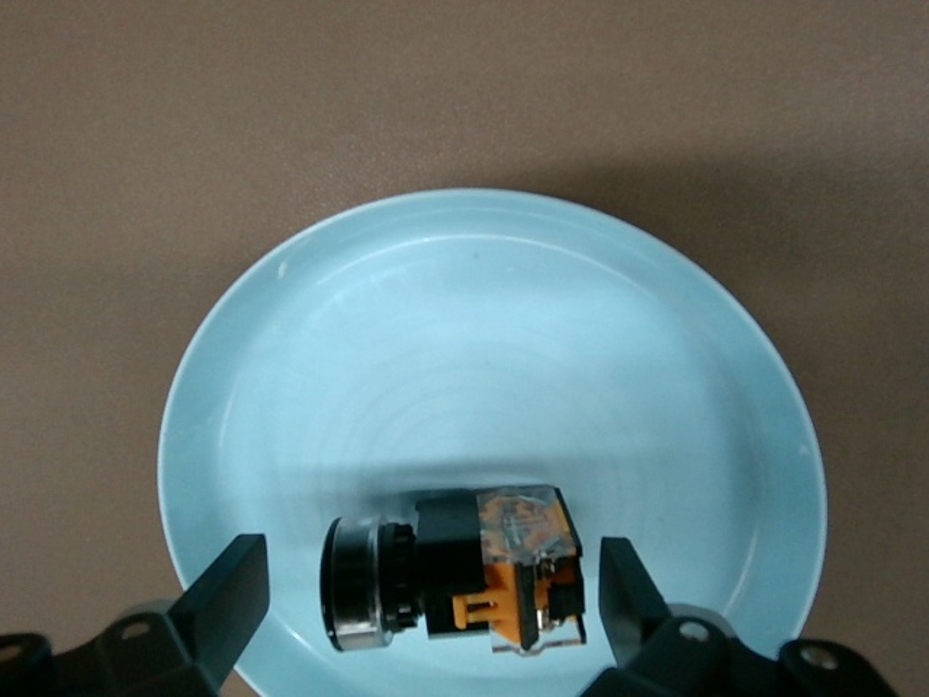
To avoid a collision with the pale blue plate seen at column 479, row 333, should the gripper sidestep left or right? Answer: left
To line up sideways with the orange switch seen at column 479, row 569, should the gripper move to the left or to the right? Answer: right
Should the gripper go up or down in the frame to approach the pale blue plate seen at column 479, row 333? Answer: up
Looking at the frame, which way is the orange switch seen at column 479, row 569 from the pale blue plate seen at column 479, row 333, up or down? Answer: down
